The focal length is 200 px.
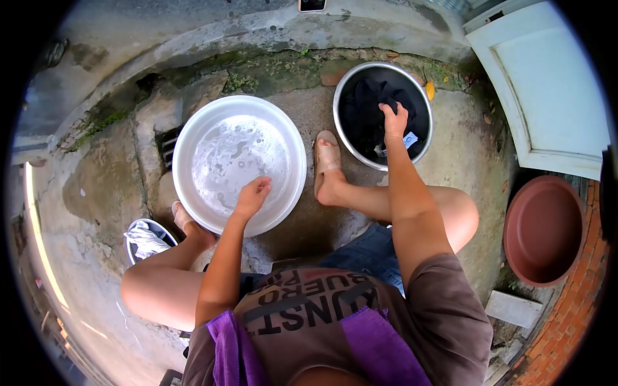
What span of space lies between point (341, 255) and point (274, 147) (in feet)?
1.20

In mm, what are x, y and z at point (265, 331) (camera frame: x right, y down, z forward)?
(-60, 171, 201)

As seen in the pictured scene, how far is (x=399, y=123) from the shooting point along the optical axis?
1.429 ft

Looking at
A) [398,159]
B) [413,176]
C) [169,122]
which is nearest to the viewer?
[413,176]

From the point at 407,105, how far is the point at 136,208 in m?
1.27

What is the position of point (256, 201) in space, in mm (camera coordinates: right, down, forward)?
(-137, 15, 462)

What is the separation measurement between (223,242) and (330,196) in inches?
14.21

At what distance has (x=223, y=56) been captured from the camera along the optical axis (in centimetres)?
53.8

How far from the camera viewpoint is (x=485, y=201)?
822 mm

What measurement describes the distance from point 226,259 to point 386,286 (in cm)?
30.2

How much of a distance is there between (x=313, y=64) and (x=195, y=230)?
0.76 meters

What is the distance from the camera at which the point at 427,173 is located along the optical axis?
2.447 ft

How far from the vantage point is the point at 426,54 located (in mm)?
617

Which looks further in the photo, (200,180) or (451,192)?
(200,180)

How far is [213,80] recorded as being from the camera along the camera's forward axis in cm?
59.1

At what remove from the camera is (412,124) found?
0.62 m

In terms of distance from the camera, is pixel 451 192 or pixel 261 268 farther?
pixel 261 268

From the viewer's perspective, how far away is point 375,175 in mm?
735

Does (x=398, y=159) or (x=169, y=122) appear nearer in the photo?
(x=398, y=159)

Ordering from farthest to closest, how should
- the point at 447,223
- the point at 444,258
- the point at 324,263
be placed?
the point at 324,263, the point at 447,223, the point at 444,258

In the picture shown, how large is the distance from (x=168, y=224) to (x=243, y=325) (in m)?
0.76

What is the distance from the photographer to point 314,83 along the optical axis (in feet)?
2.09

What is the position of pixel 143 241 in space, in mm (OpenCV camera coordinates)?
(-719, 196, 589)
